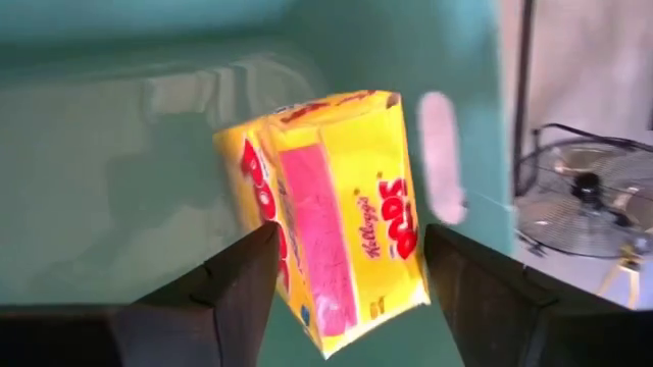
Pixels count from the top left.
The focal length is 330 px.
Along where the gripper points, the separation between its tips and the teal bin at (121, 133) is 76 mm.
